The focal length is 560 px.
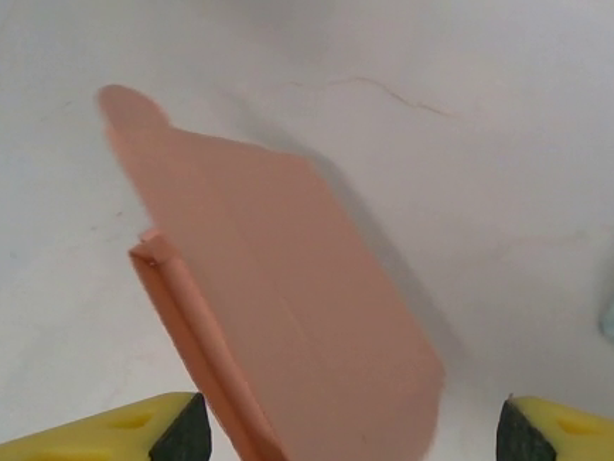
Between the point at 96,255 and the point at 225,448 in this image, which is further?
the point at 96,255

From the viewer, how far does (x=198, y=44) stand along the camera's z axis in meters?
0.40

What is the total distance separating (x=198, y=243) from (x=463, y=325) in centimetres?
19.7

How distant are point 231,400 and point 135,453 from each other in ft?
0.81

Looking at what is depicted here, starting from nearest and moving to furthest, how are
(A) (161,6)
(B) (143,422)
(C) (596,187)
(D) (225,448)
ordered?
(B) (143,422)
(D) (225,448)
(C) (596,187)
(A) (161,6)

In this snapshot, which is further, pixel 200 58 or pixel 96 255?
pixel 200 58

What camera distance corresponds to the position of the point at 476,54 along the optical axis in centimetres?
41.6

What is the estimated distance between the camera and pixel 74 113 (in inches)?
14.86

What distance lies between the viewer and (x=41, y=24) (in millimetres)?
401

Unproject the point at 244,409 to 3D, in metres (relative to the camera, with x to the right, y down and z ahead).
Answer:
(-0.034, 0.098, 0.308)

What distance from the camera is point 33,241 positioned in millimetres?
345

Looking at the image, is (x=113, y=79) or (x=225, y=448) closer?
(x=225, y=448)

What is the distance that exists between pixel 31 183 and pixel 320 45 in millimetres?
217

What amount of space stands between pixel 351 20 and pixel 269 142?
12.3 cm

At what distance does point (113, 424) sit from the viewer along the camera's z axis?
8.1cm

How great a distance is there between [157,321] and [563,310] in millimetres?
253

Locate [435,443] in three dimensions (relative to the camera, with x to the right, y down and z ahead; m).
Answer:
(0.074, 0.122, 0.315)

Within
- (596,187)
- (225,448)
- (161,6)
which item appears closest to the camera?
(225,448)

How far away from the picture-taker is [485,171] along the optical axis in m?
0.38

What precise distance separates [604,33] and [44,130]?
0.43 metres

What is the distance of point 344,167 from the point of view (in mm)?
375

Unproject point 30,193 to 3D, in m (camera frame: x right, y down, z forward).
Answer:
(-0.171, -0.023, 0.356)

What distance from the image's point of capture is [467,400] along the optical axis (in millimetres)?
325
